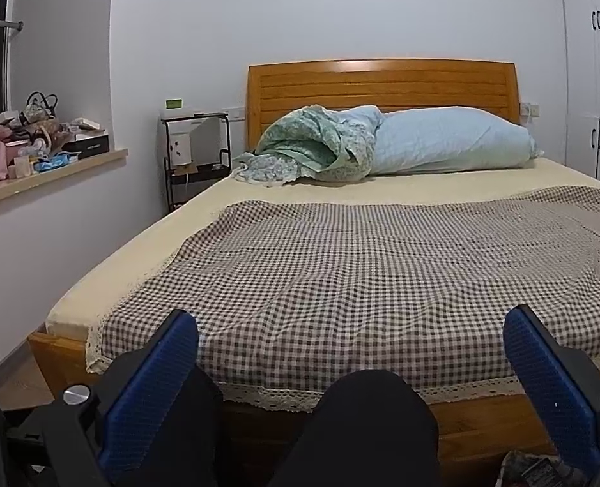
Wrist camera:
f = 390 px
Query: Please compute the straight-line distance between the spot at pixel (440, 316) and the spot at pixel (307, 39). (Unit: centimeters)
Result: Close to 222.9 centimeters.
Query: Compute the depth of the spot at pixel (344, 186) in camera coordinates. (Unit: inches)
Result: 63.9 inches.
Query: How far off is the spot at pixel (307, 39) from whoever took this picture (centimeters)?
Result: Roughly 228.8 centimeters from the viewpoint.
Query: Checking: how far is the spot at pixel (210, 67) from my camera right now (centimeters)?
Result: About 240.2 centimeters from the camera.
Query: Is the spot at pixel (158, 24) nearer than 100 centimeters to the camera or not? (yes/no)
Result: no
